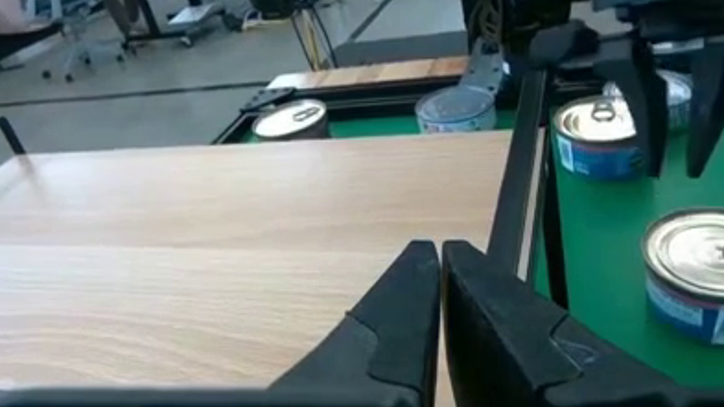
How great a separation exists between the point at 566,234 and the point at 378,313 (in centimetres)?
41.6

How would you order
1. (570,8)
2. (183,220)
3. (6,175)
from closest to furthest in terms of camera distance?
(183,220), (6,175), (570,8)

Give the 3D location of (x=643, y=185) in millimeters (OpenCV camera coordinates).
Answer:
(234, -15, 487)

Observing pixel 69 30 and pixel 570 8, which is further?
pixel 69 30

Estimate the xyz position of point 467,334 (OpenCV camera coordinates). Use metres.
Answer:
(0.015, 0.018, 0.084)

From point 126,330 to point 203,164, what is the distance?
0.138 meters

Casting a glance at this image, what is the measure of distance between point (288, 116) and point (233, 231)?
0.393m

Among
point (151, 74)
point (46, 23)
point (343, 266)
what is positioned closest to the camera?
point (343, 266)

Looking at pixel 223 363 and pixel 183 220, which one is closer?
pixel 223 363

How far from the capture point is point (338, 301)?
0.239 meters

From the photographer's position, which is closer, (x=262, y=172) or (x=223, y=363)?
(x=223, y=363)

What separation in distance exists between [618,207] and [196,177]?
1.068ft

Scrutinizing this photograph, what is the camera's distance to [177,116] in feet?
10.095

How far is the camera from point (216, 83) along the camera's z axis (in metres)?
3.343

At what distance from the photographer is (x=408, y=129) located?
66.4 cm

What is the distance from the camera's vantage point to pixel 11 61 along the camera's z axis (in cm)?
489.3

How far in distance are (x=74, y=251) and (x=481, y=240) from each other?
212 mm

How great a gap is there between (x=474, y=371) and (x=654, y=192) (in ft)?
1.486

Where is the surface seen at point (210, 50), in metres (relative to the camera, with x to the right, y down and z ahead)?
(-1.001, -1.017, 3.932)

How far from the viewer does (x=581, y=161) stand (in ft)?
1.657

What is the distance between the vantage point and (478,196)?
0.275 meters

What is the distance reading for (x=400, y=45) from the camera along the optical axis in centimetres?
319.2

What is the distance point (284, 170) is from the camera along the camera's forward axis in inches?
13.42
